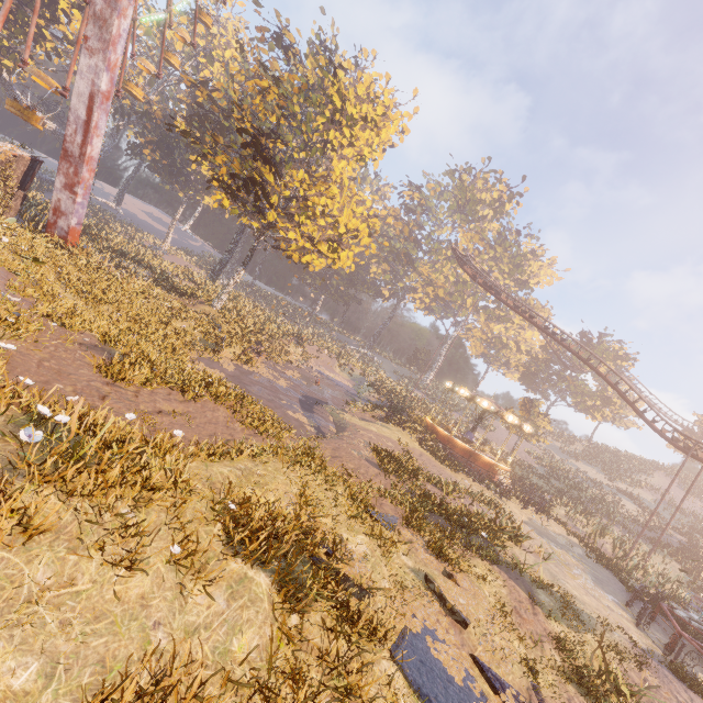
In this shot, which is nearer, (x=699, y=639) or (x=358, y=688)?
(x=358, y=688)

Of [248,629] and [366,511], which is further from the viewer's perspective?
[366,511]

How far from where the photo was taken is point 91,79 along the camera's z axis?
16594 mm

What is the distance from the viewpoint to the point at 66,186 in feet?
60.7

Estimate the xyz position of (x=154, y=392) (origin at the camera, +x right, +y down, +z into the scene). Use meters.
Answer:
(-5.20, 1.09, 9.27)

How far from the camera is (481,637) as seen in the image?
281 inches

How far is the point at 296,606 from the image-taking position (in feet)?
17.1

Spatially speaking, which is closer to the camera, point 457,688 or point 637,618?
point 457,688

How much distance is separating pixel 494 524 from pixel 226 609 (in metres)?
12.5

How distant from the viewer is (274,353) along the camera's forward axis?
28734 millimetres

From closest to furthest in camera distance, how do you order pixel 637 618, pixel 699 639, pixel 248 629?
pixel 248 629, pixel 637 618, pixel 699 639

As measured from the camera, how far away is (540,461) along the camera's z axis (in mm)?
44656

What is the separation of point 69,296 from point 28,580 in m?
14.4

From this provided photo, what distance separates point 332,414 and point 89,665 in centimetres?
1733

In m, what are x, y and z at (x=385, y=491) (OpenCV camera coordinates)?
(1.09, 4.56, 11.45)

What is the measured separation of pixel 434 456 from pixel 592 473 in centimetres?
4193

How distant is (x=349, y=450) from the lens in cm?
1398

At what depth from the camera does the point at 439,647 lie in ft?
20.9

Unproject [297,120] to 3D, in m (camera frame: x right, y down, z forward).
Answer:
(-3.33, -14.14, 21.50)

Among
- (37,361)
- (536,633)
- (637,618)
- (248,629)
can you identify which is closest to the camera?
(248,629)

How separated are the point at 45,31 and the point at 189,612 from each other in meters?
52.2

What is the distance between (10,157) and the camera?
16859 millimetres

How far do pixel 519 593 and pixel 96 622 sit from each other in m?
10.4
